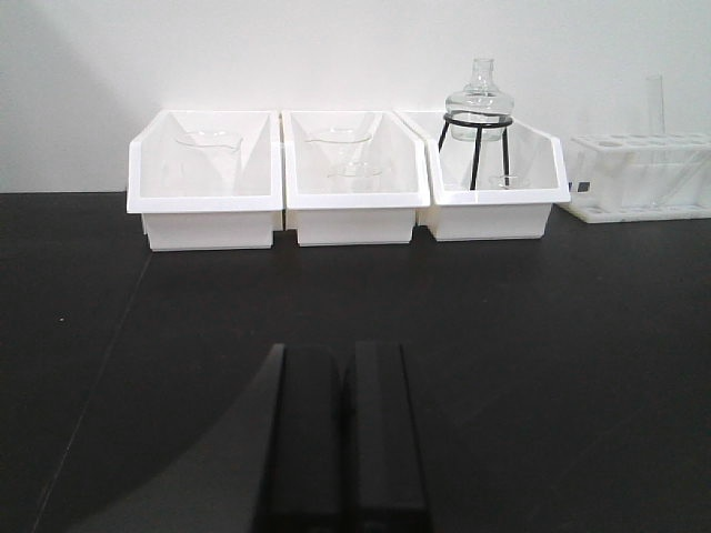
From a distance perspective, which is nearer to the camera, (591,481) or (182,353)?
(591,481)

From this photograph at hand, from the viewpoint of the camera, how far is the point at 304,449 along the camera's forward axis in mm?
82

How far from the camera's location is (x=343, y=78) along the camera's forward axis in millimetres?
758

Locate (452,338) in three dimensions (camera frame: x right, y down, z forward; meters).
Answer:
(0.092, 0.079, 0.458)

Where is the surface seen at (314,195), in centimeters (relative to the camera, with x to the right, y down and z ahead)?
(-2.9, -5.1, 58.0)

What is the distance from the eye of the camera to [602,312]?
0.502 m

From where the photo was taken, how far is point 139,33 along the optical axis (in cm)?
70.1

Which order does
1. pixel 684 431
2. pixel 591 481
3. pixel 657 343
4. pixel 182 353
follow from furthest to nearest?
1. pixel 657 343
2. pixel 182 353
3. pixel 684 431
4. pixel 591 481

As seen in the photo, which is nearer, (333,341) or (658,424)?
(658,424)

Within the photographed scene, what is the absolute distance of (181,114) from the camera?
74.1 cm

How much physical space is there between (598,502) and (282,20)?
2.080 ft

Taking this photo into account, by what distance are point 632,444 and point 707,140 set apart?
53.3 centimetres

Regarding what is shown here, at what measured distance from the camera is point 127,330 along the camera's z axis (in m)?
0.456

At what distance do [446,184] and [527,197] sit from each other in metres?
0.097

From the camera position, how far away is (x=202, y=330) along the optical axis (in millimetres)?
460

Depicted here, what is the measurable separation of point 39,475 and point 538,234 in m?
0.547

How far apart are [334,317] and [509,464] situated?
0.197 metres

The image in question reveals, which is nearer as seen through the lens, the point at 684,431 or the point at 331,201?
the point at 684,431

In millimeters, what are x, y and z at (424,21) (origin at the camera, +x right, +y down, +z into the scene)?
(111, -298, 738)

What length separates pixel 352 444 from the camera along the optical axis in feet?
0.269

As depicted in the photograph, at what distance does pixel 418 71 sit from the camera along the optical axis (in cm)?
76.7

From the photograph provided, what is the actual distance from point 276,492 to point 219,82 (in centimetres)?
72.8

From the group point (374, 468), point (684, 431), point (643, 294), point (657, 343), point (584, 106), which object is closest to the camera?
point (374, 468)
